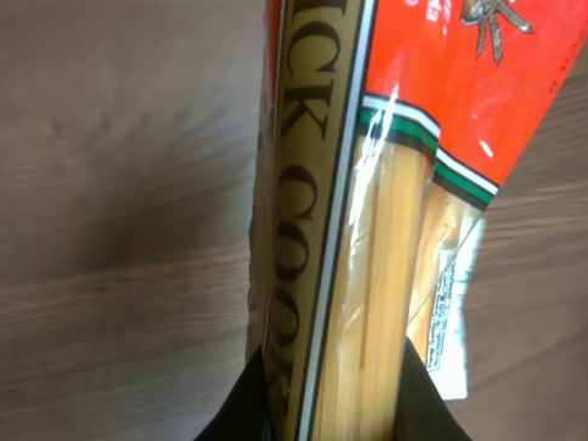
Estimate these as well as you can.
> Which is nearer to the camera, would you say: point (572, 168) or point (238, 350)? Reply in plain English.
Point (238, 350) is in front.
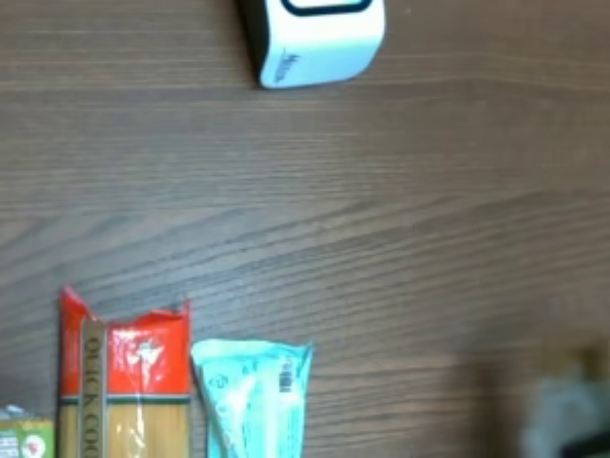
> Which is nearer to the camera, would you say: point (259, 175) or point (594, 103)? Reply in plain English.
Point (259, 175) is in front.
